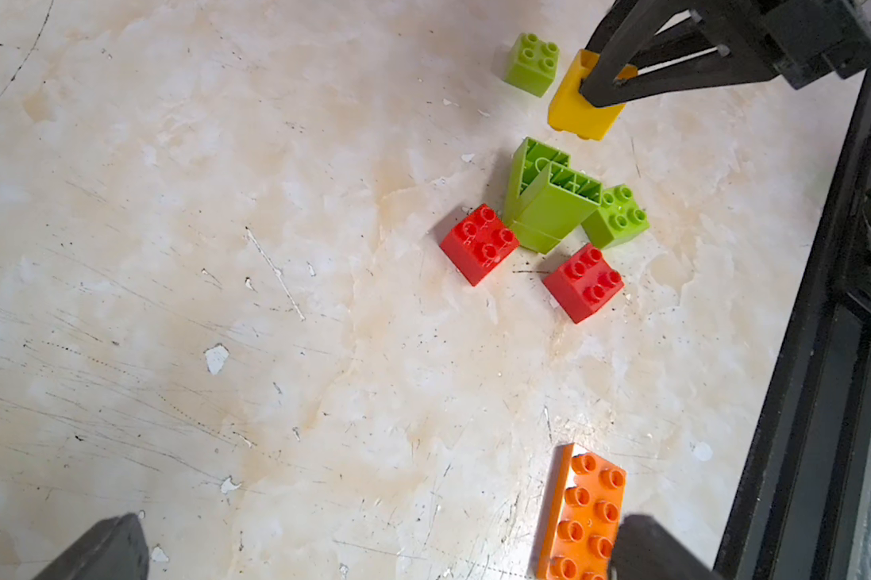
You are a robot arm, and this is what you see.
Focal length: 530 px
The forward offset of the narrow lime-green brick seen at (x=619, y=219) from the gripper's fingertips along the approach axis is 0.25m.
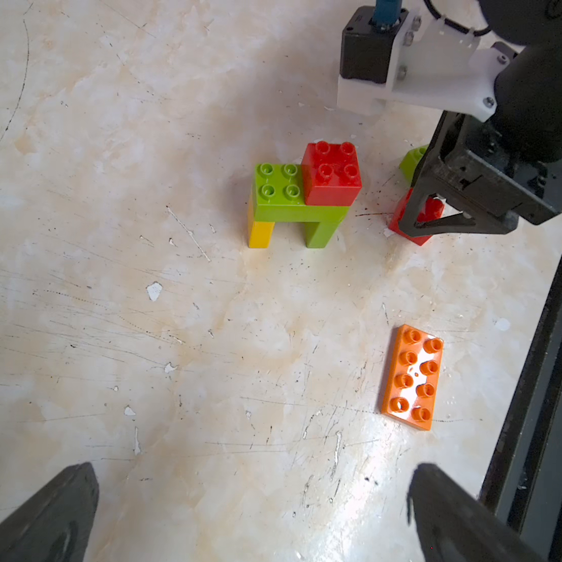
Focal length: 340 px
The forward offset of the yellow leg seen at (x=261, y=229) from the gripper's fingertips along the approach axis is 0.18m.
